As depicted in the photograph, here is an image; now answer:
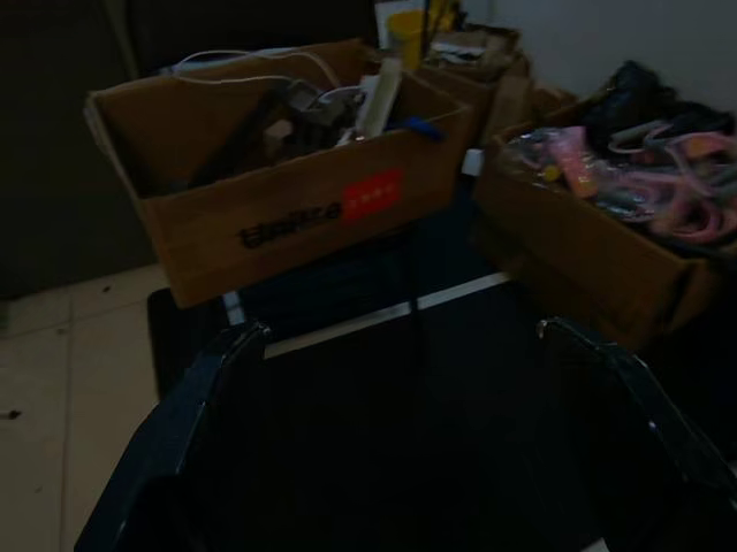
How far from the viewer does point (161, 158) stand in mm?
768

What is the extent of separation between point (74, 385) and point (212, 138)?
0.63m

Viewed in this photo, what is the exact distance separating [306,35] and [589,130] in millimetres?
667

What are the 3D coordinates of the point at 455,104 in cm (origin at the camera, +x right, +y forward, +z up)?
(12.0, 67.2, 24.5)

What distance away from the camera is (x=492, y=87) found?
133.1cm

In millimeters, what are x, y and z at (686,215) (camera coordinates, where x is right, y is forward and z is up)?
(576, 850, 107)

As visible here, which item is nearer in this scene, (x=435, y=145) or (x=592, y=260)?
(x=435, y=145)

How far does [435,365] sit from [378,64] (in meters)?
0.61

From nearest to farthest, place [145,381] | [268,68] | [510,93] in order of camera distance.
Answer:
1. [268,68]
2. [145,381]
3. [510,93]

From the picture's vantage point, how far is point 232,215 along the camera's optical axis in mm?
549

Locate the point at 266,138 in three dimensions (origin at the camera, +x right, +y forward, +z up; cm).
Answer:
(-17.4, 77.1, 22.4)

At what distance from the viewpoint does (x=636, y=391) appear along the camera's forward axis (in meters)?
0.08

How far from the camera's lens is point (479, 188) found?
1110mm

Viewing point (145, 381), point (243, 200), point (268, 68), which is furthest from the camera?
point (145, 381)

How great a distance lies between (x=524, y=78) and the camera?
1.27 meters

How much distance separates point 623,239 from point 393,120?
46.9cm

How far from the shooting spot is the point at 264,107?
70.3 cm

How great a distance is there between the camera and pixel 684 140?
34.38 inches

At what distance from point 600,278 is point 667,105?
1.432 feet

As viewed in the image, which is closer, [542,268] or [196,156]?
[196,156]

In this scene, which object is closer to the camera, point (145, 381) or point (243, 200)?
point (243, 200)

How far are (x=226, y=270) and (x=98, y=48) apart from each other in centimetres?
64.2

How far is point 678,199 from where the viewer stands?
0.85 m
